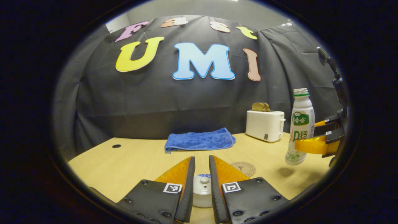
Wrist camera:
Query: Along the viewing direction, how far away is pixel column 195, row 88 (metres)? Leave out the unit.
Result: 0.538
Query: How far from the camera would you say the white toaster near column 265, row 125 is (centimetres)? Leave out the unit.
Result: 41.2
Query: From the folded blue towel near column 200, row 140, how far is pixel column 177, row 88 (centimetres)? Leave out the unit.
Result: 34.2
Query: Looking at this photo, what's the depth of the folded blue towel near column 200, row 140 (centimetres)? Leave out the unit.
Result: 47.5
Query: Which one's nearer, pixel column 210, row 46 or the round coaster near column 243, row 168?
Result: round coaster near column 243, row 168
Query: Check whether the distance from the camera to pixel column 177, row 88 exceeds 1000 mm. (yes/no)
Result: No.
